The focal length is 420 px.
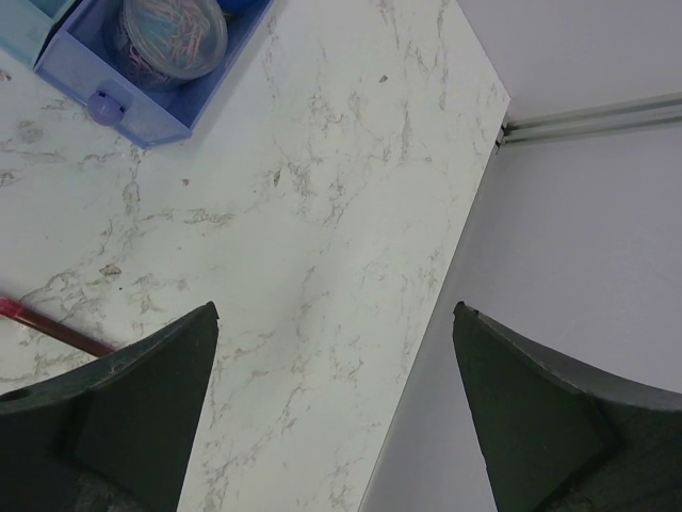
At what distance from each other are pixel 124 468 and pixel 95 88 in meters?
0.221

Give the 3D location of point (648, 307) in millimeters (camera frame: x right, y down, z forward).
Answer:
(330, 54, 439)

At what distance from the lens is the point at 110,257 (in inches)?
11.05

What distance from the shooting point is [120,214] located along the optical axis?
0.283 m

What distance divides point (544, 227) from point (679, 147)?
0.565 ft

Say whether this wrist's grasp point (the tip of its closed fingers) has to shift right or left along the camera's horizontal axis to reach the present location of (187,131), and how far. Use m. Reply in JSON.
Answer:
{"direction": "left", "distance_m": 0.084}

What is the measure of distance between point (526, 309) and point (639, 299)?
12.0 cm

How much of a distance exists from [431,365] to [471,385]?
16.79 inches

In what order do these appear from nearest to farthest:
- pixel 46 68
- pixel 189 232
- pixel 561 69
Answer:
pixel 46 68
pixel 189 232
pixel 561 69

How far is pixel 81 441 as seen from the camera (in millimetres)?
72

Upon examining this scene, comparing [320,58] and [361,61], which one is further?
[361,61]

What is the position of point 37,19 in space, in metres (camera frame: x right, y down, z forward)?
(-0.137, -0.108, 0.188)

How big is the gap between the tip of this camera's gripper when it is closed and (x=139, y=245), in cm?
20.2

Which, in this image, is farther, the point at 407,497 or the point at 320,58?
the point at 407,497

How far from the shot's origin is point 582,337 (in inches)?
18.44

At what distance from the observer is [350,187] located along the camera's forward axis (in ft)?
1.379

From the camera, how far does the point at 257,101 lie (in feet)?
1.133

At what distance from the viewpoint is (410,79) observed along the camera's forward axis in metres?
0.471

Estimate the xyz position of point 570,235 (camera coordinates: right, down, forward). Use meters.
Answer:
(0.299, -0.028, 0.534)

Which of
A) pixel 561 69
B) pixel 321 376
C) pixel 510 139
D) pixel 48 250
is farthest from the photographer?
pixel 510 139

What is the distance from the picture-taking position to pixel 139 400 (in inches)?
3.61

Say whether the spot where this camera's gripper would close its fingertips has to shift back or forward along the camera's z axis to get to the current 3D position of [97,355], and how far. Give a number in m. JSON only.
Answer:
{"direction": "forward", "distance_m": 0.124}

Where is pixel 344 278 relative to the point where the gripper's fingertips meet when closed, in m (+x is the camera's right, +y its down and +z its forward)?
(0.008, 0.002, 0.276)

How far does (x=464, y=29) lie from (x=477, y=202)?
226 millimetres

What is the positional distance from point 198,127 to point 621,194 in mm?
500

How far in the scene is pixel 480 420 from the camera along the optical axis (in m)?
0.121
